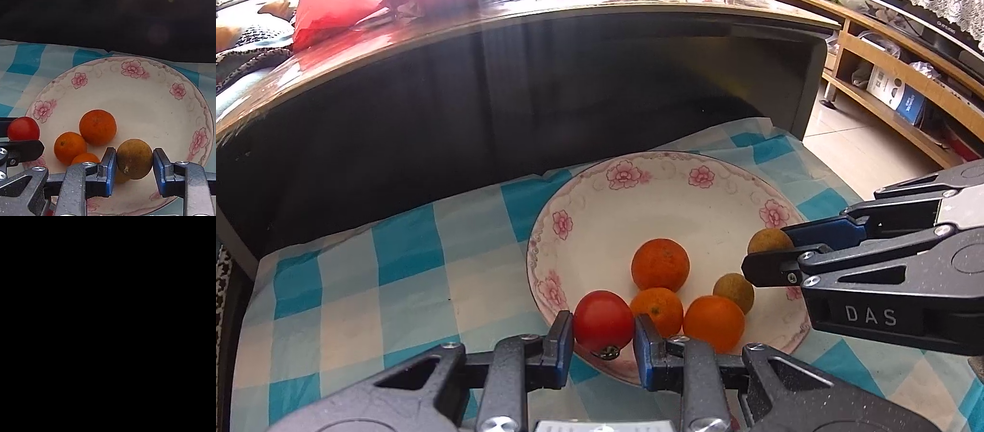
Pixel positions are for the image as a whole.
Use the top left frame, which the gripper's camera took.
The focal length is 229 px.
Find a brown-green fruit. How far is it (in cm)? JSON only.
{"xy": [135, 158], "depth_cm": 13.2}
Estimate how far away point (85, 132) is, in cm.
20.6
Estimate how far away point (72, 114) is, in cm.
24.4
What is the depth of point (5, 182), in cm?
7.4
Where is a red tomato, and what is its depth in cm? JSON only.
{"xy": [24, 129], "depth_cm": 16.9}
